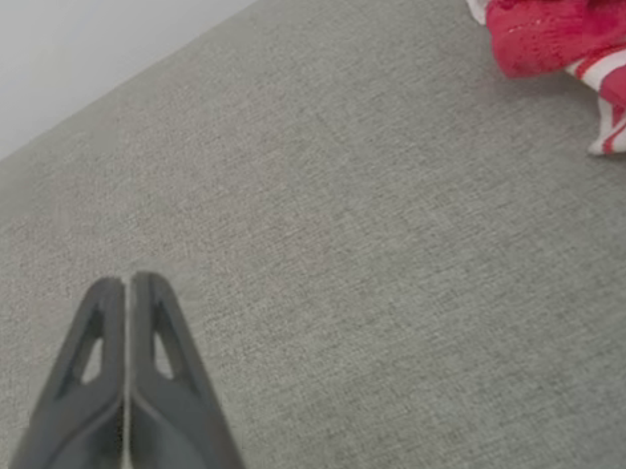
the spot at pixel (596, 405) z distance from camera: 7.3 inches
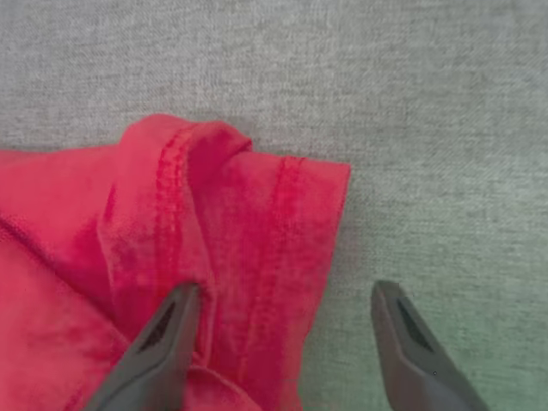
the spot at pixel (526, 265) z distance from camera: 4.2 inches
